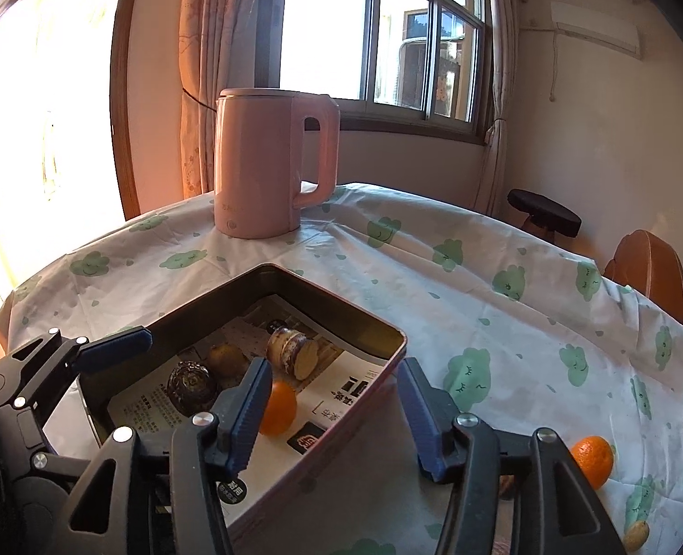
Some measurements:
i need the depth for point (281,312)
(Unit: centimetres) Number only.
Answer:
26.1
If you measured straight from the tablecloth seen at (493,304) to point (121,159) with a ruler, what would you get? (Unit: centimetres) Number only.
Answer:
112.1
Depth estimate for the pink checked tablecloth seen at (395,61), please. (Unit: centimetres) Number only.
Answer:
not in this picture
